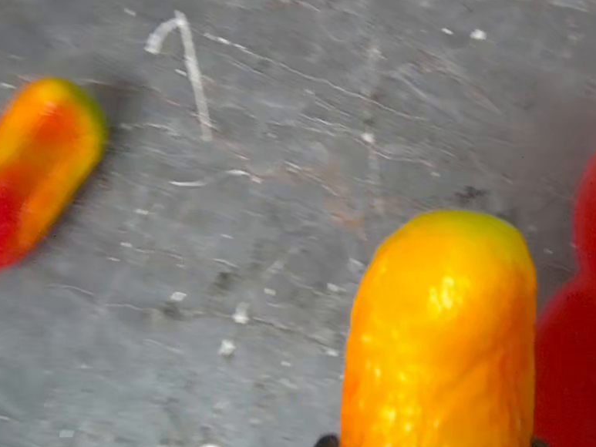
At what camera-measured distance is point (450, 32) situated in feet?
0.819

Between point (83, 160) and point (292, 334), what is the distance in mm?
111

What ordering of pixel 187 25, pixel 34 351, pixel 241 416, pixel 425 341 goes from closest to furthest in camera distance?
pixel 425 341 → pixel 241 416 → pixel 34 351 → pixel 187 25

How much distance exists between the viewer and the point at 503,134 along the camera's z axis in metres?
0.233

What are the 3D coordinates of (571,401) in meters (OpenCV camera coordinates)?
(0.096, 0.060, 0.173)

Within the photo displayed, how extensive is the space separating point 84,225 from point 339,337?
0.401 ft

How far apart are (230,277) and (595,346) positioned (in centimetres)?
15.3

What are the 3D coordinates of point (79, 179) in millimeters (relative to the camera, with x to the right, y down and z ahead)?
(-87, -19, 254)

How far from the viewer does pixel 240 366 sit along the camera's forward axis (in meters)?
0.236

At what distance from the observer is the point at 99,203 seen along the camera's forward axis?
0.870ft

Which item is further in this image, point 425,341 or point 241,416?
point 241,416

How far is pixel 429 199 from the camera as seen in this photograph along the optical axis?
23.4 cm

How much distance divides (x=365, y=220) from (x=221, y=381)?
3.32 inches

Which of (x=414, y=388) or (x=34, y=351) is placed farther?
(x=34, y=351)

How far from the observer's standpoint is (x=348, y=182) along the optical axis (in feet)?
0.798

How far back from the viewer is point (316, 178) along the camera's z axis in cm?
24.7

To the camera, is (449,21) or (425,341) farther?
(449,21)

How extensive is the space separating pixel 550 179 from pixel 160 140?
0.603ft

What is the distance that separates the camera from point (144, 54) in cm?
28.0

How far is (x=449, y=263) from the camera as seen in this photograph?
0.074 metres

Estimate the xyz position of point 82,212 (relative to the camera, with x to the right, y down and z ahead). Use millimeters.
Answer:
(-90, -7, 266)

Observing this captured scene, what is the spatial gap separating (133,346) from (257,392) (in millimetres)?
55

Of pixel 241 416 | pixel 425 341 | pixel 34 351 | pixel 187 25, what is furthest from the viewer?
pixel 187 25
